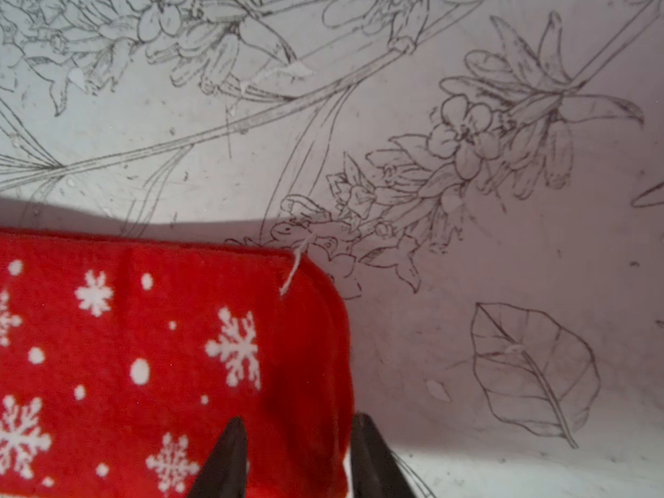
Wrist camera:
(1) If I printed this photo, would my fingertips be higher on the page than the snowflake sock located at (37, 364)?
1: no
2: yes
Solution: 1
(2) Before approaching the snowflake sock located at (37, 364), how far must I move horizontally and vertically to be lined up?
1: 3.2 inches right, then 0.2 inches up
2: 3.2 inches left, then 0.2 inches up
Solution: 2
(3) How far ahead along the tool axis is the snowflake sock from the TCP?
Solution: 0.8 inches
